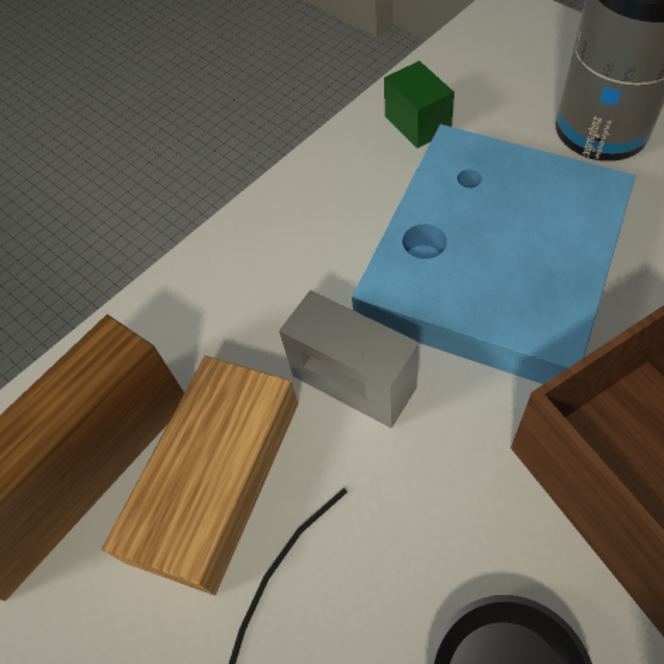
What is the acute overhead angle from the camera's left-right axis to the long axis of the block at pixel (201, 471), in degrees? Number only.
69
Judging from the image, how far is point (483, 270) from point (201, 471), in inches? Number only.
7.4
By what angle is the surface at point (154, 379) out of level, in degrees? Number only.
90
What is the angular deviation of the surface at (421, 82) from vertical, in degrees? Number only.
90
